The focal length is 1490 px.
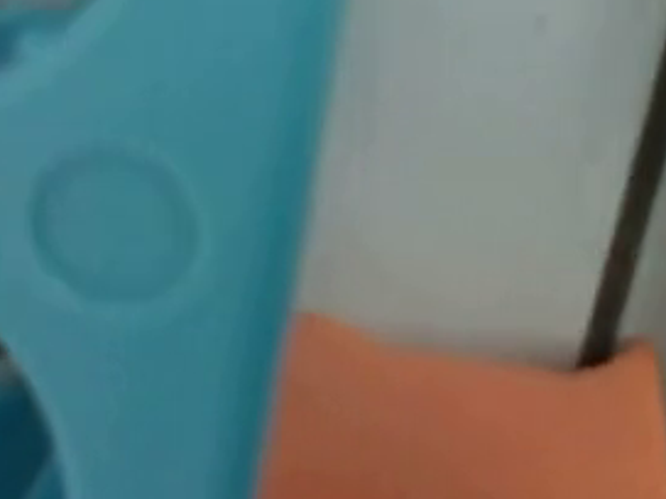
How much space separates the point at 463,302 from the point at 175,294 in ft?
0.177

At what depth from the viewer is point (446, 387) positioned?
0.106m

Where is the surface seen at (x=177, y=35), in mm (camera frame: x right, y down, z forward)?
(-6, -8, 58)

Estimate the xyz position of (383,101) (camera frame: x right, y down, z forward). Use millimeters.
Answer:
(4, -11, 109)

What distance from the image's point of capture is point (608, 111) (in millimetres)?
106

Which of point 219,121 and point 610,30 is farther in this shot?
point 610,30

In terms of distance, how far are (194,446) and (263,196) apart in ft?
0.038

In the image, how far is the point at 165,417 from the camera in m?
0.063

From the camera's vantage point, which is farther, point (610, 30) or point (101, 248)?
point (610, 30)

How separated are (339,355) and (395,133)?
1.7cm

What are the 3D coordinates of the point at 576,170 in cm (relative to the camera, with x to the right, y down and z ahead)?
(1.8, -0.6, 10.8)

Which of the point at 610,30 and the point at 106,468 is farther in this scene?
the point at 610,30

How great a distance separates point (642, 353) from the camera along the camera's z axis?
0.109 metres

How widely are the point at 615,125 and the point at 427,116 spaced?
14 millimetres

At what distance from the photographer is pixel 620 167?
0.351ft

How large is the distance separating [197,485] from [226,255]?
0.011m

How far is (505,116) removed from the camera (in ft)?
0.352

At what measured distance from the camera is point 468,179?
110 millimetres

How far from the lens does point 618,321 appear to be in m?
0.111

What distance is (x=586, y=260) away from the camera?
0.110 metres
